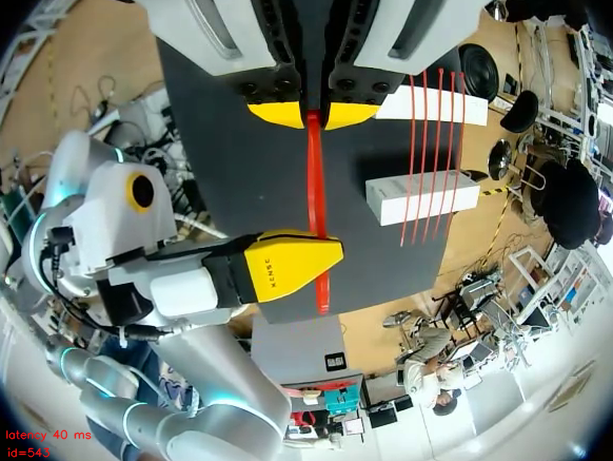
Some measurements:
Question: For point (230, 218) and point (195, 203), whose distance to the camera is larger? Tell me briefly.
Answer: Farther: point (195, 203)

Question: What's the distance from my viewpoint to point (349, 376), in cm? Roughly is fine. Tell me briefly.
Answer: Its depth is about 140cm.

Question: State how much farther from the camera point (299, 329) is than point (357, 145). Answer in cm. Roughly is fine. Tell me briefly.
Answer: Point (299, 329) sits 135cm further back.

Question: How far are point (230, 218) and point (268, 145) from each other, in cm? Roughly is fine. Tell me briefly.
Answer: ~21cm

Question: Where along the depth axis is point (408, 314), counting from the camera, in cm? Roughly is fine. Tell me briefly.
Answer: Approximately 233cm.

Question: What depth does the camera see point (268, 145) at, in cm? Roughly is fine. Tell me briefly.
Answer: Approximately 45cm.

